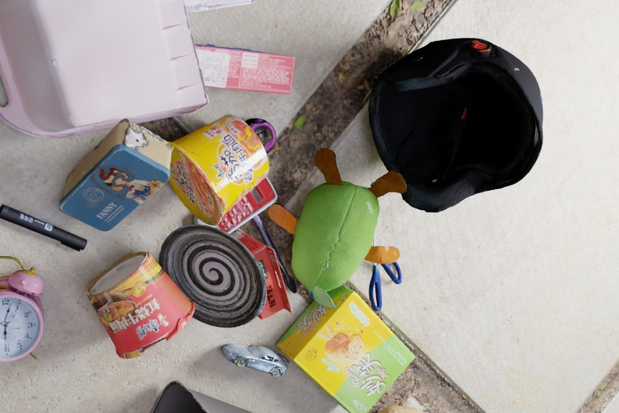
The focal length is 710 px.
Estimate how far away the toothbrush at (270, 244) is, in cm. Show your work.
Edges: (255, 215), (295, 292)
True size across the view ≈ 14.2 cm
Size in pixels = √((295 - 255)² + (292 - 215)²) = 87 px
Depth = focal length · true size / size in pixels = 710 · 14.2 / 87 = 115.9 cm
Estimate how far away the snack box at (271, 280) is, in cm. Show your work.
Edges: (239, 230), (267, 318)
True size across the view ≈ 14.2 cm
Size in pixels = √((267 - 239)² + (318 - 230)²) = 92 px
Depth = focal length · true size / size in pixels = 710 · 14.2 / 92 = 109.6 cm
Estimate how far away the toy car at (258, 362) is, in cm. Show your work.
Edges: (221, 347), (287, 367)
True size across the view ≈ 11.7 cm
Size in pixels = √((287 - 221)² + (367 - 347)²) = 69 px
Depth = focal length · true size / size in pixels = 710 · 11.7 / 69 = 120.4 cm
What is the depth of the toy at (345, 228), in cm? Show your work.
Edges: (328, 148), (329, 308)
True size across the view ≈ 25.7 cm
Size in pixels = √((329 - 328)² + (308 - 148)²) = 160 px
Depth = focal length · true size / size in pixels = 710 · 25.7 / 160 = 114.0 cm
